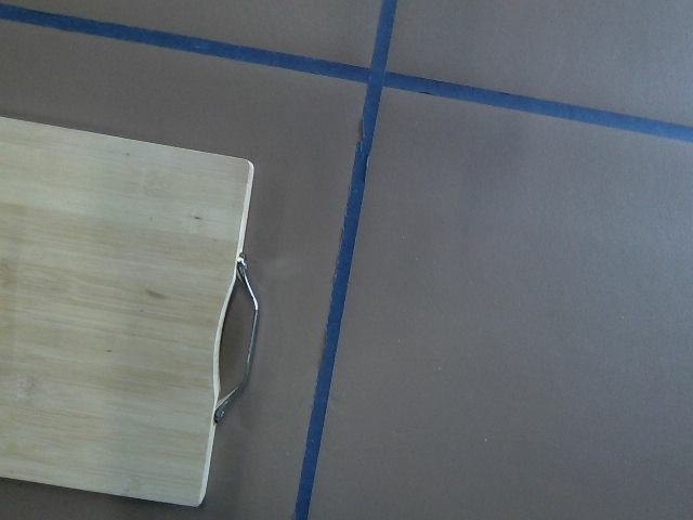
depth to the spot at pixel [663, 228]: 14.3 inches
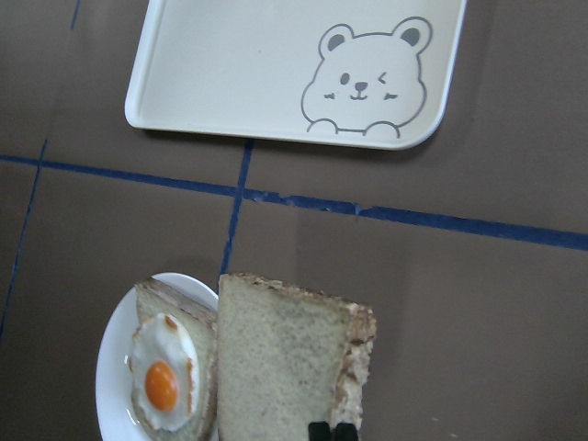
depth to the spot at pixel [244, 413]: 7.6 inches
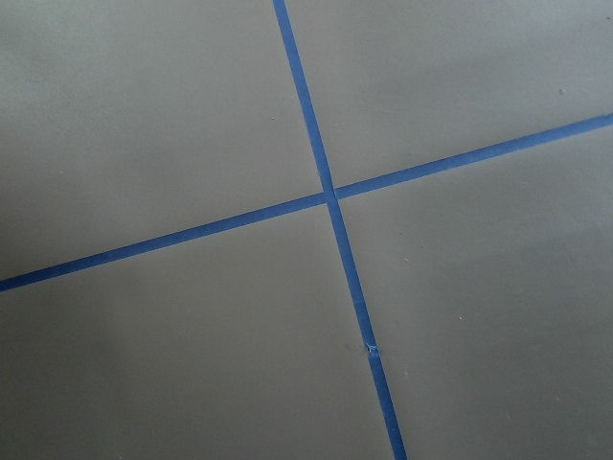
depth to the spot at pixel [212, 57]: 15.2 inches
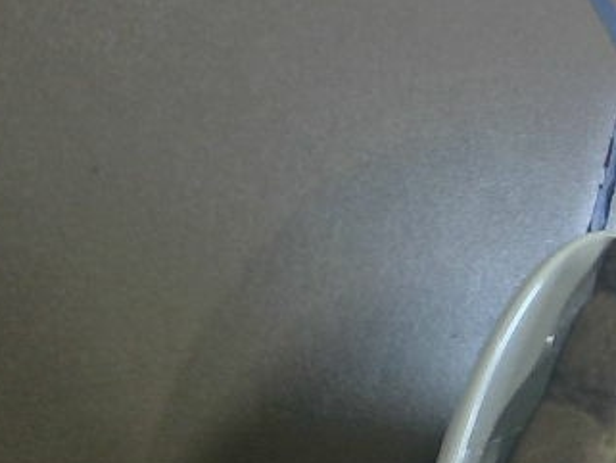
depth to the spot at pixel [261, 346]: 6.2 inches
